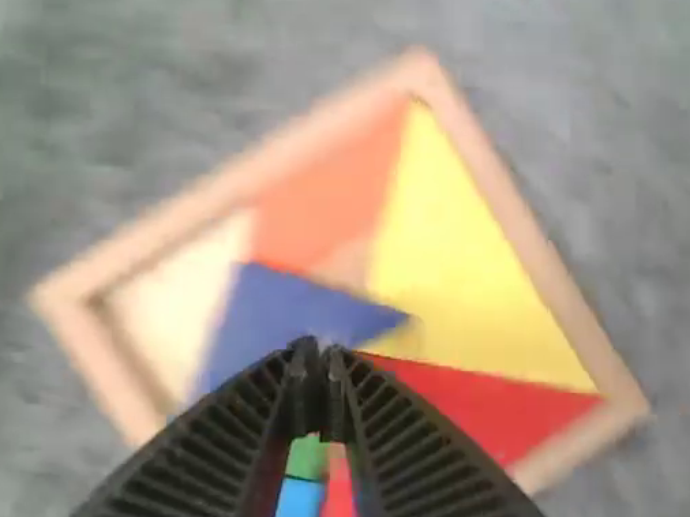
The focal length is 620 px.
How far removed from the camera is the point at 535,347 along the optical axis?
0.17m

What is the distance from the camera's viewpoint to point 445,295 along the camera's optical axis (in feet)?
0.57

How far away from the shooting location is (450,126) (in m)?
0.17

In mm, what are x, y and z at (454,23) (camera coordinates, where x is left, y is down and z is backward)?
(-32, -68, -181)

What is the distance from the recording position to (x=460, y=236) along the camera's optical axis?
173mm

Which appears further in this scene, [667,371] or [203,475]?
[667,371]

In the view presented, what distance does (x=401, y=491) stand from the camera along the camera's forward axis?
9.0 centimetres

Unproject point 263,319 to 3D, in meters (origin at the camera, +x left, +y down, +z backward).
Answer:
(0.023, 0.017, -0.172)

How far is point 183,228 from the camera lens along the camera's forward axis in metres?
0.18

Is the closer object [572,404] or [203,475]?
[203,475]

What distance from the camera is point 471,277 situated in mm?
173

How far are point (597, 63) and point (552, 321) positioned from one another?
7.7 cm

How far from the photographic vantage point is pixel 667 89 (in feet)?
0.60

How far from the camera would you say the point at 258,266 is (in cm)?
17.3

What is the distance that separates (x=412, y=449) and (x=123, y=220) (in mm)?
118

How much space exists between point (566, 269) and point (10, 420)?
0.16 m

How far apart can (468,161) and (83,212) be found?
0.11 metres

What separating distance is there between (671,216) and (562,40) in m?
0.06

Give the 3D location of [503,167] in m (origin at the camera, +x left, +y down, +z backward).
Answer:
(-0.046, -0.027, -0.181)

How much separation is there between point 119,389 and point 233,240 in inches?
2.01
